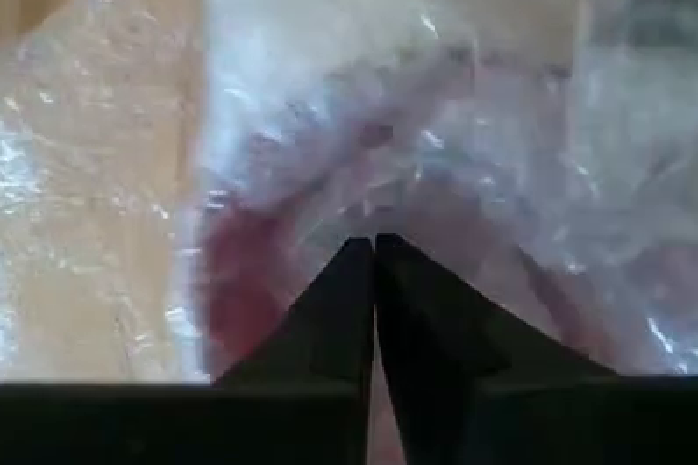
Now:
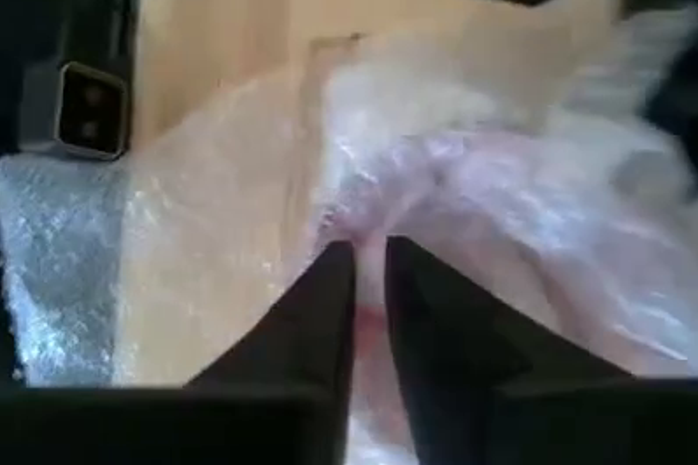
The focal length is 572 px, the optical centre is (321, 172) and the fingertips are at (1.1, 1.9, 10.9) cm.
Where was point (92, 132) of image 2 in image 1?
out of view
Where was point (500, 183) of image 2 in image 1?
[483, 149]
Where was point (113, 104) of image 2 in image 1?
out of view
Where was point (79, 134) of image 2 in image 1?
out of view
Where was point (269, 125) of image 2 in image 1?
[157, 28]
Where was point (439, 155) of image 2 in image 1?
[385, 100]
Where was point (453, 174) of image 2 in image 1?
[406, 128]
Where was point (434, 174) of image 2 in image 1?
[376, 128]
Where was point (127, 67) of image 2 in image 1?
out of view
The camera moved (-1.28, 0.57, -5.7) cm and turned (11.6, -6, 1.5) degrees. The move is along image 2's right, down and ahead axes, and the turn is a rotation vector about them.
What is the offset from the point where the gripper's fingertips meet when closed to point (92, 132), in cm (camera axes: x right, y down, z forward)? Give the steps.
Match in image 1: out of view, so can't triangulate
Depth by eye ≈ 28.7 cm
Right of the camera = (x − centre x) × depth ÷ focal length = (92 − 321) × 28.7 ÷ 572 = -11.5 cm
Down from the camera = (y − centre y) × depth ÷ focal length = (132 − 172) × 28.7 ÷ 572 = -2.0 cm
Offset = (right, down, depth) − fingertips = (-11.5, -2.0, 28.7) − (1.1, 1.9, 10.9) = (-12.6, -3.9, 17.8) cm
If I closed now, would that point be between the fingertips? no
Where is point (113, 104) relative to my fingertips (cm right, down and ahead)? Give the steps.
Match in image 1: out of view, so can't triangulate
Depth by eye ≈ 30.1 cm
Right of the camera = (x − centre x) × depth ÷ focal length = (113 − 321) × 30.1 ÷ 572 = -10.9 cm
Down from the camera = (y − centre y) × depth ÷ focal length = (104 − 172) × 30.1 ÷ 572 = -3.6 cm
Offset = (right, down, depth) − fingertips = (-10.9, -3.6, 30.1) − (1.1, 1.9, 10.9) = (-12.0, -5.5, 19.2) cm
If I closed now, would that point be between the fingertips? no
